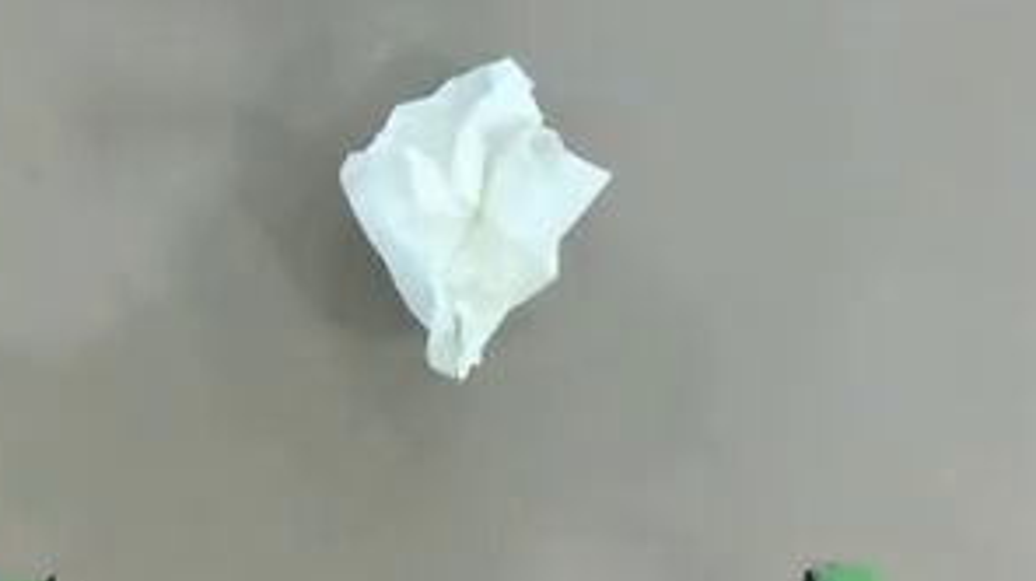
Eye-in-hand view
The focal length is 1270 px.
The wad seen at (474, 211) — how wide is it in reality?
1.9 in
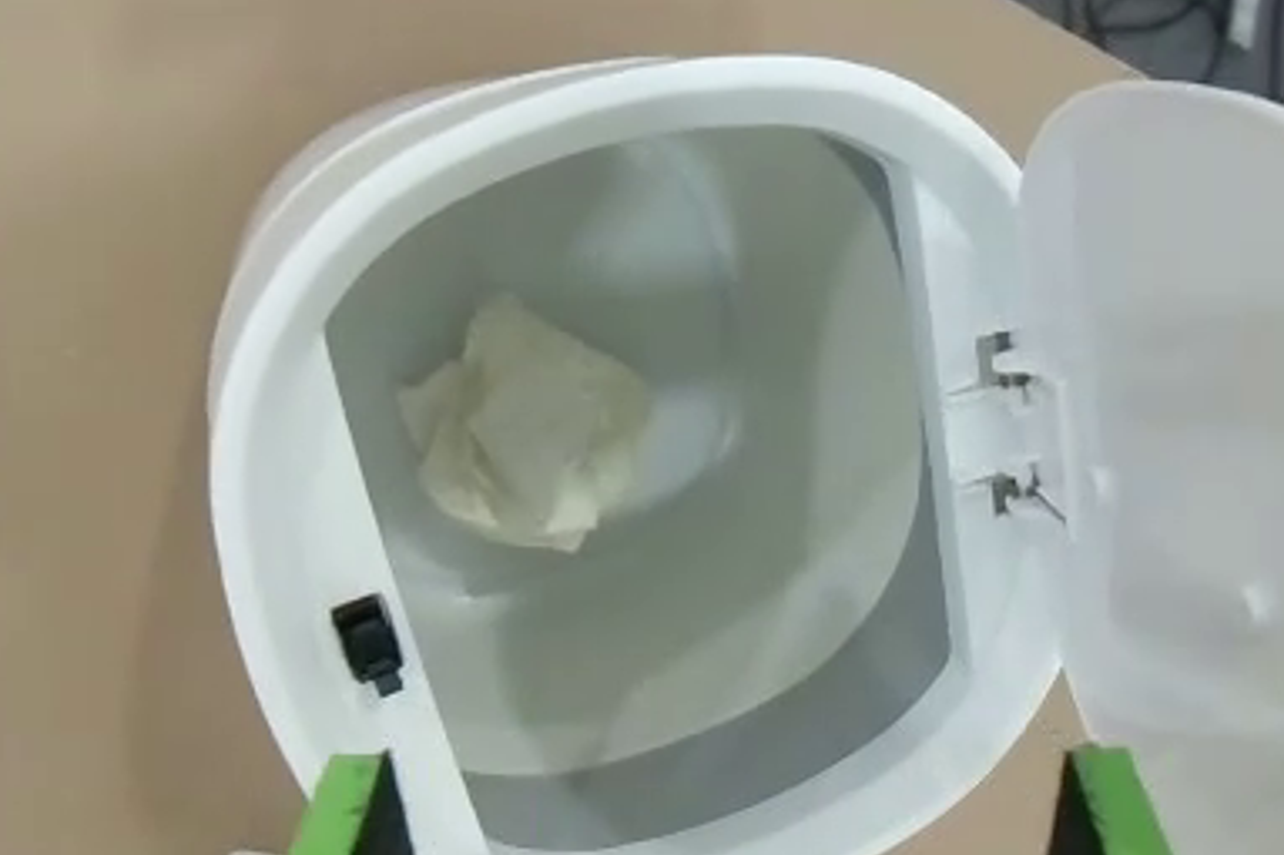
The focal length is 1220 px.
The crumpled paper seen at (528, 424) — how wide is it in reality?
2.1 in
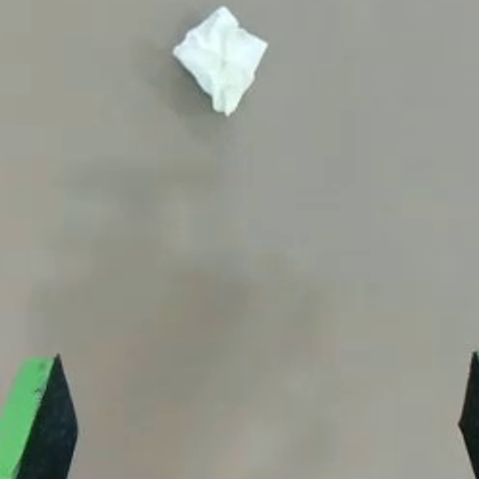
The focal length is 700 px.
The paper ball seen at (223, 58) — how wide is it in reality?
1.9 in
